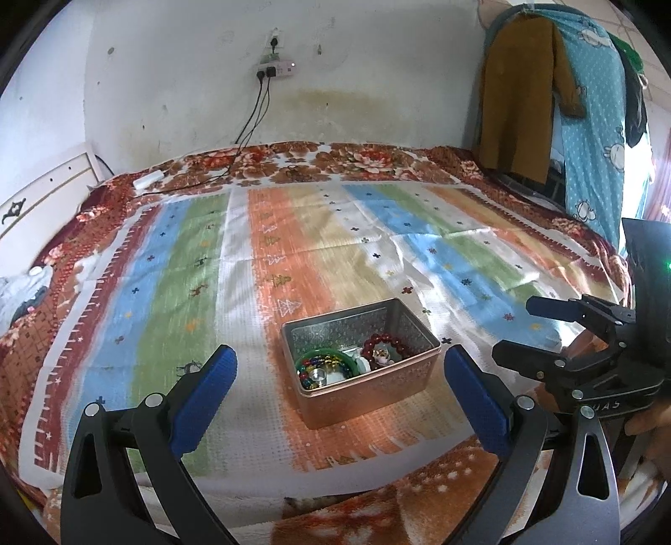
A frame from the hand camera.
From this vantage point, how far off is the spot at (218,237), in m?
0.523
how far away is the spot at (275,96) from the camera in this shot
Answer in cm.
90.6
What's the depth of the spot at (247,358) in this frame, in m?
0.286
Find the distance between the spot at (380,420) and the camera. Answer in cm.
23.1
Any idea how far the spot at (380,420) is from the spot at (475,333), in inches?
7.9
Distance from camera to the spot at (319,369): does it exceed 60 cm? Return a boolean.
False
